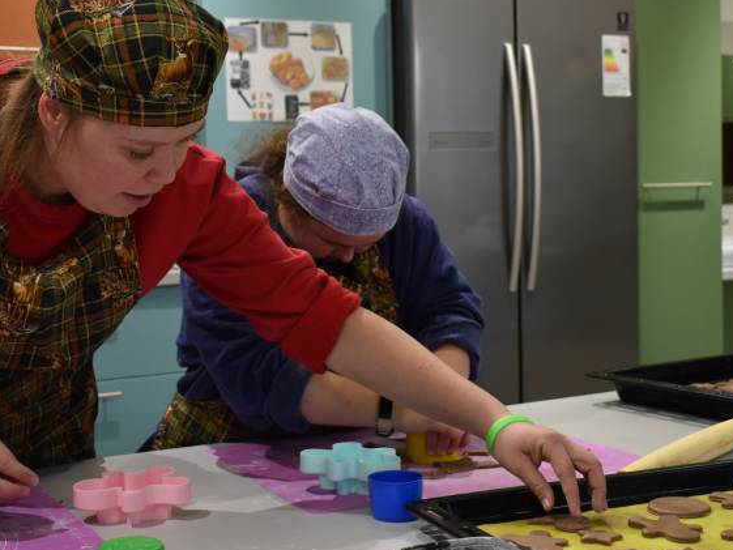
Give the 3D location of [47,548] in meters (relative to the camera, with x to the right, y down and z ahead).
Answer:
(-0.34, 0.29, 1.08)

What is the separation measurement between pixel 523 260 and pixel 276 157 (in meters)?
2.00

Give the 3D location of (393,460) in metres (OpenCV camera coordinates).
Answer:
(0.03, 0.24, 1.32)

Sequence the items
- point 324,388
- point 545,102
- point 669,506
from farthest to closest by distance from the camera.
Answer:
1. point 545,102
2. point 324,388
3. point 669,506

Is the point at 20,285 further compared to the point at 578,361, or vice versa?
the point at 578,361

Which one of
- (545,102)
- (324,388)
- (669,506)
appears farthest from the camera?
(545,102)

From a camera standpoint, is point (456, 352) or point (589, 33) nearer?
point (456, 352)

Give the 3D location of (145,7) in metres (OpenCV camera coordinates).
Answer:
(-0.23, -0.28, 1.04)

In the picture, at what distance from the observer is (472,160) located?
11.2 feet

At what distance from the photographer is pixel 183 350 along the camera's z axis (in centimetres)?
171

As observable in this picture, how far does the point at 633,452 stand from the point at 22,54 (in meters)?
2.38

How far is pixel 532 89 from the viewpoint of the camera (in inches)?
136

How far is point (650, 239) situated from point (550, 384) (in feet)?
2.60

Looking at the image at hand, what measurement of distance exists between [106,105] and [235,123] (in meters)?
2.15

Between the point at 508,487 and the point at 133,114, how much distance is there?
0.60m

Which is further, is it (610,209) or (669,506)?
(610,209)

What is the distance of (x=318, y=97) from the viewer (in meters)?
3.29

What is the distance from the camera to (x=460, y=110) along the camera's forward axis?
133 inches

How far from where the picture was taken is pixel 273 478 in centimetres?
137

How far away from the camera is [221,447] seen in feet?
5.07

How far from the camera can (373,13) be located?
11.0 feet

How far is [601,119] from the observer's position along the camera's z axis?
368 centimetres

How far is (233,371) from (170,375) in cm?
160
